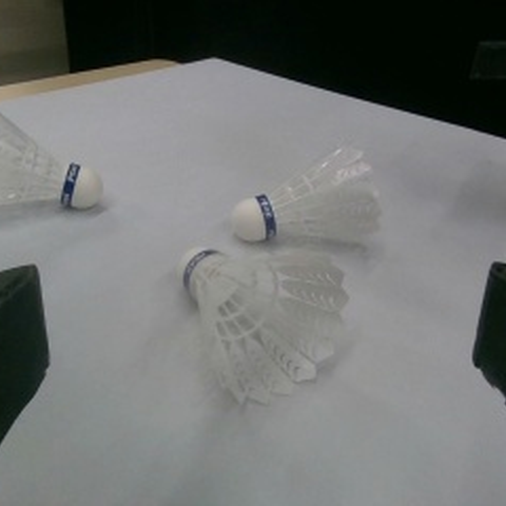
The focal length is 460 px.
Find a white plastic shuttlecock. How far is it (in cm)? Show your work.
Position in the image: (251, 287)
Opposite edges: (260, 402), (263, 256)
Size in the image = √((263 − 260)² + (402 − 256)²) = 146 px
True size ≈ 6.1 cm
Distance from the camera = focal length × true size / size in the image = 460 × 6.1 / 146 = 19.2 cm
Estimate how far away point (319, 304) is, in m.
0.200
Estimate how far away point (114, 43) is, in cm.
123.9
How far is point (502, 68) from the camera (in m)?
0.305
